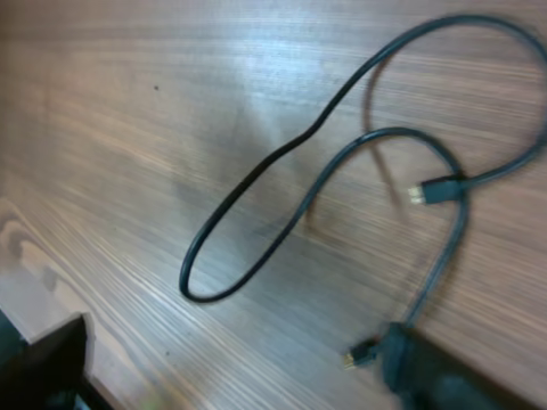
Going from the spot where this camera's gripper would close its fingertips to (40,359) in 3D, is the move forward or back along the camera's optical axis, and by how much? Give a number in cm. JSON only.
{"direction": "back", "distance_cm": 2.8}

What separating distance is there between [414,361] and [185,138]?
0.335 m

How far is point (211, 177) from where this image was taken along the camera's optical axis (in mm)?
361

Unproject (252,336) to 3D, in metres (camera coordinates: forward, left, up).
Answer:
(0.351, 0.021, -0.125)

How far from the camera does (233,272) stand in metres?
0.358

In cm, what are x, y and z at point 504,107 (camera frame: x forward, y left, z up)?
(23.4, -13.8, 5.9)

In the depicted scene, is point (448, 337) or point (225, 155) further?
point (225, 155)

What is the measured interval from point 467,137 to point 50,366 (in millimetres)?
254

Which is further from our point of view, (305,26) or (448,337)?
(305,26)

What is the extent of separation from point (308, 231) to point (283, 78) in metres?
0.130

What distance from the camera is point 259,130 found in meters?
0.327

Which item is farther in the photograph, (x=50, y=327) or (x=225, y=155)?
(x=50, y=327)

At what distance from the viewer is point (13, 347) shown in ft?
8.083

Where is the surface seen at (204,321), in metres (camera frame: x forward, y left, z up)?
(0.384, 0.073, -0.123)

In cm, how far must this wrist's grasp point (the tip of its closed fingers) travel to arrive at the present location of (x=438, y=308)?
21.1

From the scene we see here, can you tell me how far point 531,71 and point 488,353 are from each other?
0.175 meters

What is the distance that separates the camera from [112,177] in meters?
0.448

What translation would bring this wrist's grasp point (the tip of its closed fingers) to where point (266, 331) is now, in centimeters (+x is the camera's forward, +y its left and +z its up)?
(24.8, -0.1, -8.3)

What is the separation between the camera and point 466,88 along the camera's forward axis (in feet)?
0.798

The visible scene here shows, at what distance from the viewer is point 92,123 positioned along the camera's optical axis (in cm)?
46.1

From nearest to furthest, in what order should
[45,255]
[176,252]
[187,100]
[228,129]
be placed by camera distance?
1. [228,129]
2. [187,100]
3. [176,252]
4. [45,255]

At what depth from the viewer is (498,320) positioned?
245mm

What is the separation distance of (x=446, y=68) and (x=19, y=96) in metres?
0.620

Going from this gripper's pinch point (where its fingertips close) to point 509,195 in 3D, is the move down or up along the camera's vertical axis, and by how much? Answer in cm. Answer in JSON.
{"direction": "up", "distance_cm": 4.1}

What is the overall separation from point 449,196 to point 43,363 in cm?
24.5

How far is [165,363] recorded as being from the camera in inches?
16.72

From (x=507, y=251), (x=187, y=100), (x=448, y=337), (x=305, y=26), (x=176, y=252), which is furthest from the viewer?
(x=176, y=252)
